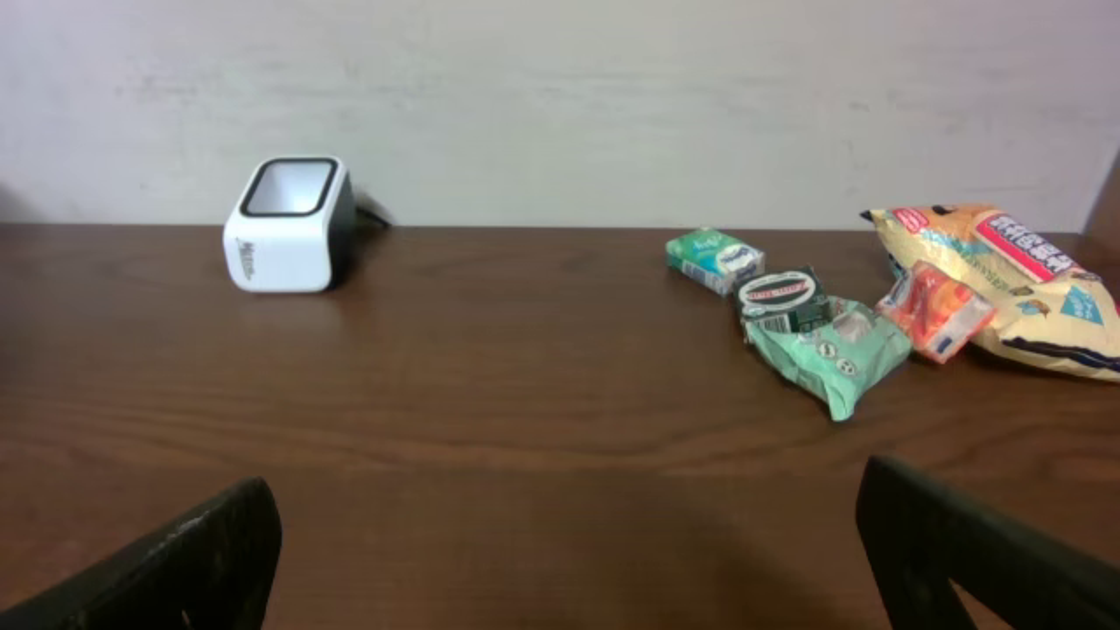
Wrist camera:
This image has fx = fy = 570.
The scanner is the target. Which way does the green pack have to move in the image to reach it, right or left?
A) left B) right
A
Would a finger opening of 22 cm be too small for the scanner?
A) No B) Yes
A
